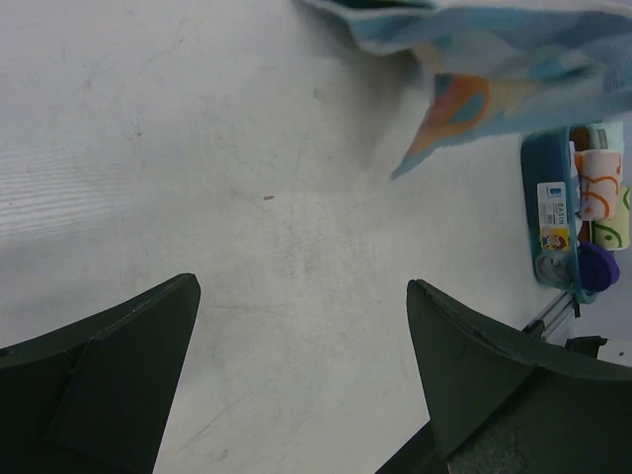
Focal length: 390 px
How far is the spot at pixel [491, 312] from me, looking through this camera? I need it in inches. It's 25.6 inches away.
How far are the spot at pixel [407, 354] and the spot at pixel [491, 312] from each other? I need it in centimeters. Just about 23.2 centimeters.
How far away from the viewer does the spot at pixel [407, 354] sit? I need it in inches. It's roughly 19.7 inches from the lens.
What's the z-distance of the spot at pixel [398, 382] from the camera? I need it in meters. Depth: 0.489 meters.
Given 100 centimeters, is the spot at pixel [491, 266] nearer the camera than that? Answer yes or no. yes
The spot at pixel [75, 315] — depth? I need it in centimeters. Close to 26.5 centimeters.
